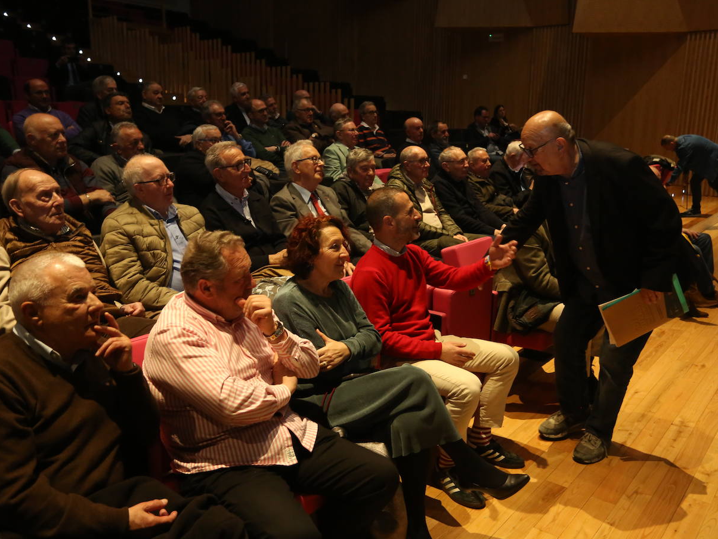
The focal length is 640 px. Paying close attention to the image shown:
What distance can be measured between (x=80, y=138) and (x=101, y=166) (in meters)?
0.98

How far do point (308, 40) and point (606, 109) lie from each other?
5.39 meters

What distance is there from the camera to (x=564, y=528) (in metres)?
2.14

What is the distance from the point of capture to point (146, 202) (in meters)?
2.75

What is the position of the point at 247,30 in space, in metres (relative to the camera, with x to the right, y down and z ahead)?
(-2.12, -4.53, 12.14)

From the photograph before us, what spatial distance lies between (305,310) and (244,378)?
388 mm

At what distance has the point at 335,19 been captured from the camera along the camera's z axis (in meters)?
11.5

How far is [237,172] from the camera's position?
319 centimetres

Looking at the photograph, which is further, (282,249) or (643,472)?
(282,249)

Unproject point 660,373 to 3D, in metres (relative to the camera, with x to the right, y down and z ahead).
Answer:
(1.59, 0.55, 3.36)

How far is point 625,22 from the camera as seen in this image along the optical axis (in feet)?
29.7

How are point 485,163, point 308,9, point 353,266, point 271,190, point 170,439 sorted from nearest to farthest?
point 170,439, point 353,266, point 271,190, point 485,163, point 308,9

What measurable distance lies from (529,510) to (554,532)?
133 millimetres

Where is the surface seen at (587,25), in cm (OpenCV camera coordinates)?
(331, -353, 922)

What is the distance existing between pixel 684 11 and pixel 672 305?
8.24 meters

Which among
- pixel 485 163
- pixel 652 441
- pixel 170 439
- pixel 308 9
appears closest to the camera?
pixel 170 439

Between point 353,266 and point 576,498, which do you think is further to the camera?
point 353,266

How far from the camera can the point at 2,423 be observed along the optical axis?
1.33 m

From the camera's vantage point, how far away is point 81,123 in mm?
4892

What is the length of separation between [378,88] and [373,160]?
809cm

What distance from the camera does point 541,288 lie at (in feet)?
9.52

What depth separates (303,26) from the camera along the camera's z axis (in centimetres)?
1167
